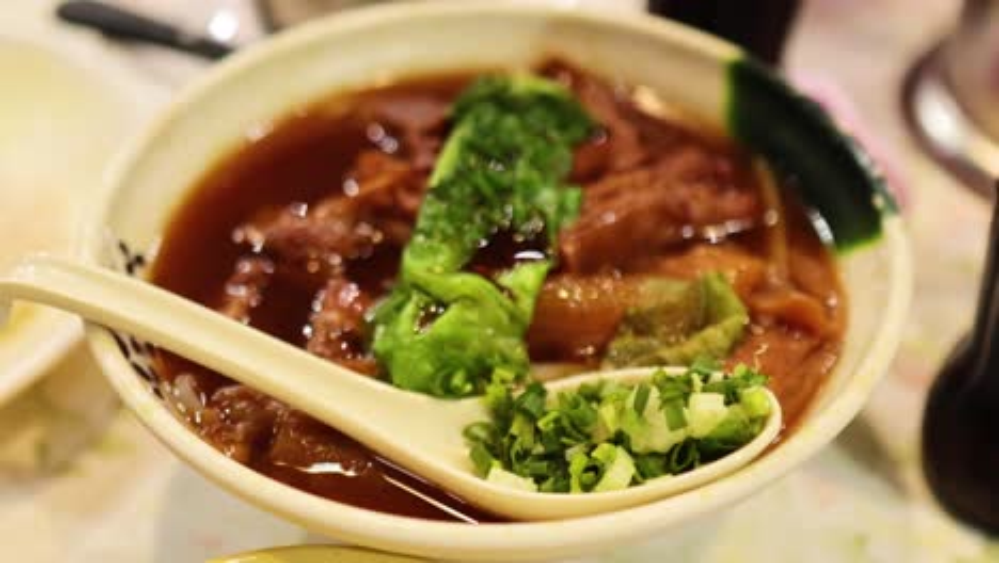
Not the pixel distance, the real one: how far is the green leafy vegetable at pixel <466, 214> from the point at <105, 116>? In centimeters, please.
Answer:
Close to 12.3 centimeters.
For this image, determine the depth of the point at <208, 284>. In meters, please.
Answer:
Estimated at 0.396 meters.
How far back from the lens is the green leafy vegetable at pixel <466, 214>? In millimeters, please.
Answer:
Maybe 394 millimeters.
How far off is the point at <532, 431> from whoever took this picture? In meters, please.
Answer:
Approximately 0.347 meters.
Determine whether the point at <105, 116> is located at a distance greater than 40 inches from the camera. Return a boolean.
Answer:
False
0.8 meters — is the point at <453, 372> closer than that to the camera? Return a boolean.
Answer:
True
